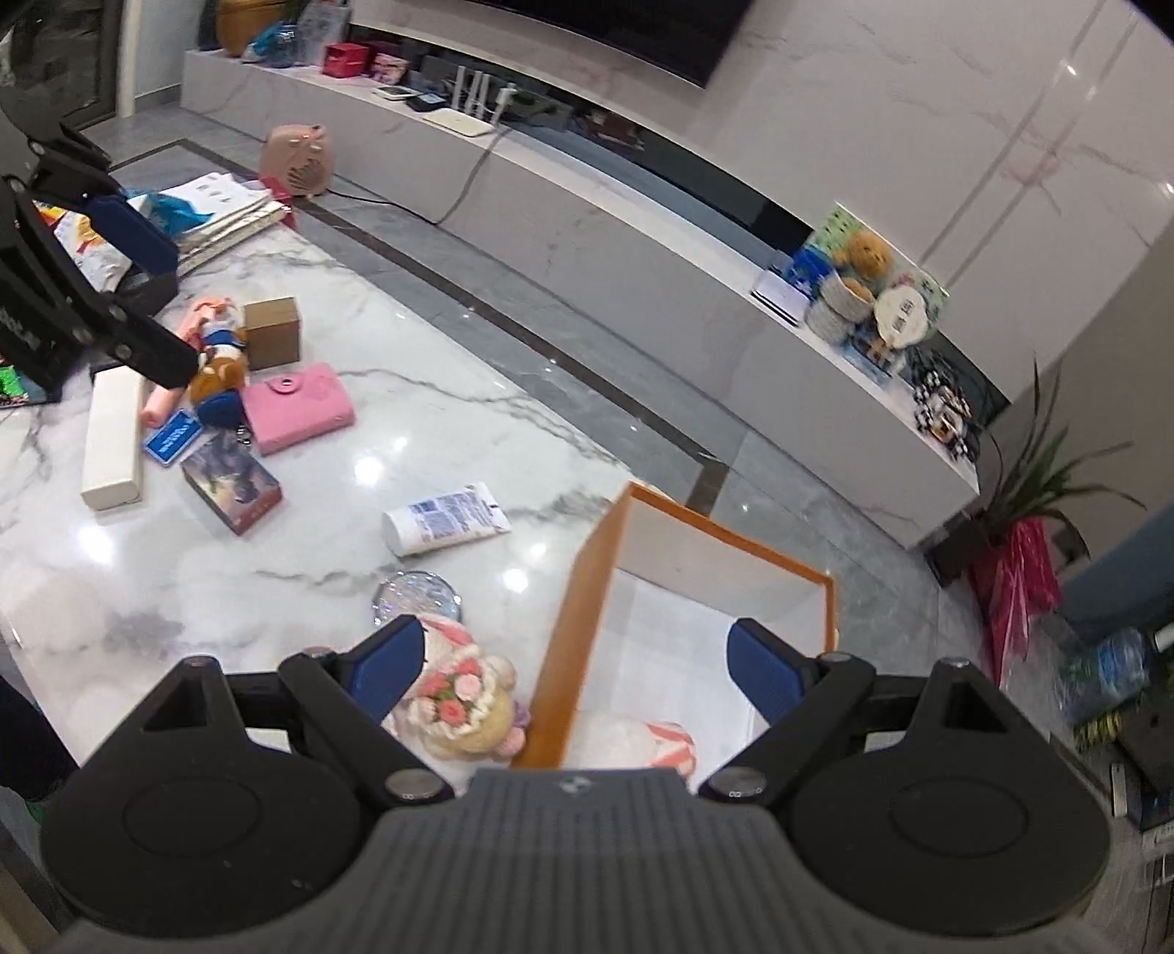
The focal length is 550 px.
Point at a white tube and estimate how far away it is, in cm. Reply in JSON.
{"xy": [444, 519], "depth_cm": 45.9}
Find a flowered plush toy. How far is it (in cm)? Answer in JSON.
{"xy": [459, 700], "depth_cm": 32.0}
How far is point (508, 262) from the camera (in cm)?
143.0
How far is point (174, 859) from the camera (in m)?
0.035
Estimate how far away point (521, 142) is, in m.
1.326
